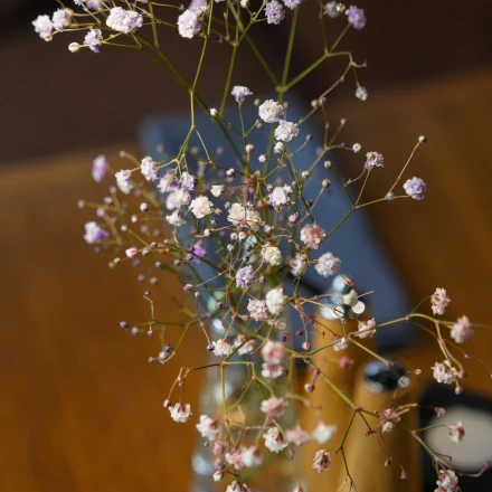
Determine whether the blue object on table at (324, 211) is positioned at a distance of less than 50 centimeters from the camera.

no

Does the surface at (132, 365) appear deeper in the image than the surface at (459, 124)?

no

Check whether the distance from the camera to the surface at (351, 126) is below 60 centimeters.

no

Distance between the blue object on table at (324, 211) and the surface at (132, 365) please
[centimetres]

around 19.1 centimeters

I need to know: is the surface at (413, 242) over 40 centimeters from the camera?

yes

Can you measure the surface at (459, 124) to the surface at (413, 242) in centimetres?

around 13.7 centimeters

